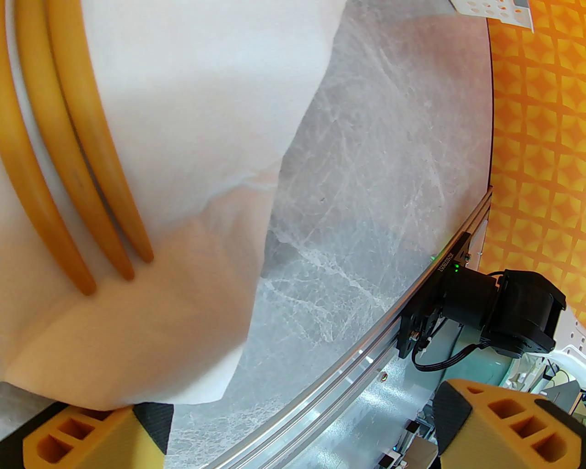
### Side offset from my fingertips to the napkin at column 192, row 115? Roughly is fine. Answer in a sentence.
The side offset from the fingertips to the napkin at column 192, row 115 works out to 2cm left.

### The napkin at column 192, row 115: how far in front of the fingers, along the direction the hand points? Roughly is fine. Answer in a sentence.
In the gripper's forward direction, the gap from the tips to the napkin at column 192, row 115 measures 3cm.

### I'm teleoperating. How do I nudge the gripper in its own frame to get to the utensil handles at column 68, row 151? Roughly is fine. Answer in a sentence.
The fingertips will meet the utensil handles at column 68, row 151 after a gripper-frame move of 5cm left, 8cm up and 0cm back.

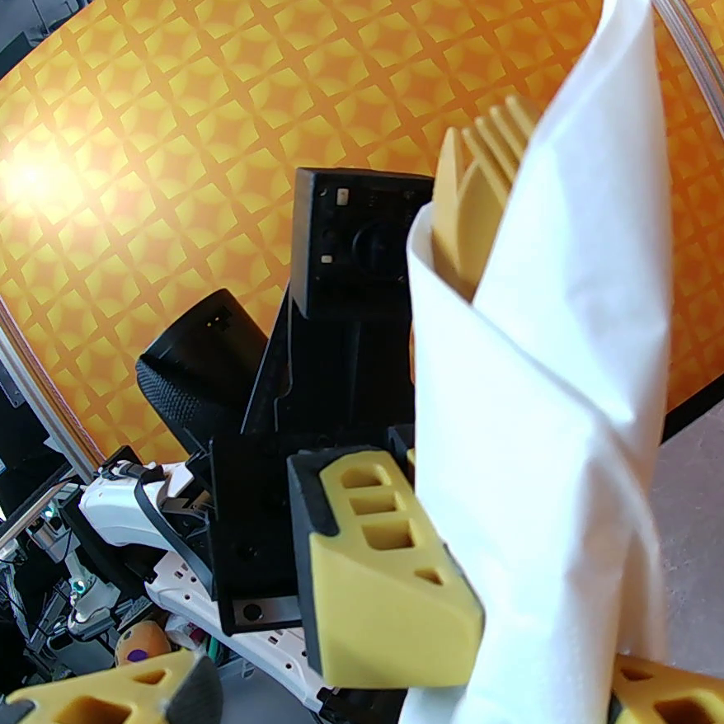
### Side offset from my fingertips to the napkin at column 553, row 401? Roughly is fine. Answer in a sentence.
The side offset from the fingertips to the napkin at column 553, row 401 works out to 2cm right.

### The utensils at column 480, row 186: how far in front of the fingers, along the direction the hand points? Roughly is fine. Answer in a sentence.
In the gripper's forward direction, the gap from the tips to the utensils at column 480, row 186 measures 3cm.

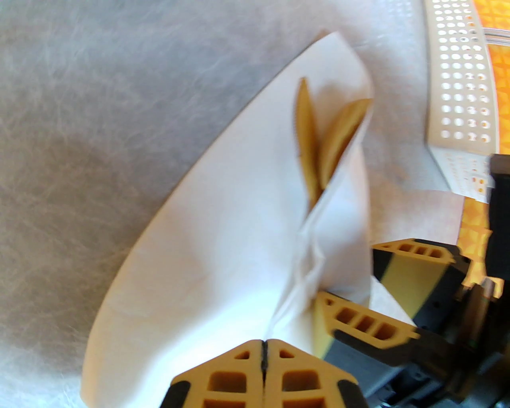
### Side offset from my fingertips to the basket at column 458, row 79? Roughly is fine. Answer in a sentence.
The side offset from the fingertips to the basket at column 458, row 79 works out to 22cm right.

### The napkin at column 223, row 238: how far in front of the fingers, along the direction the hand points? Roughly is fine. Answer in a sentence.
In the gripper's forward direction, the gap from the tips to the napkin at column 223, row 238 measures 3cm.

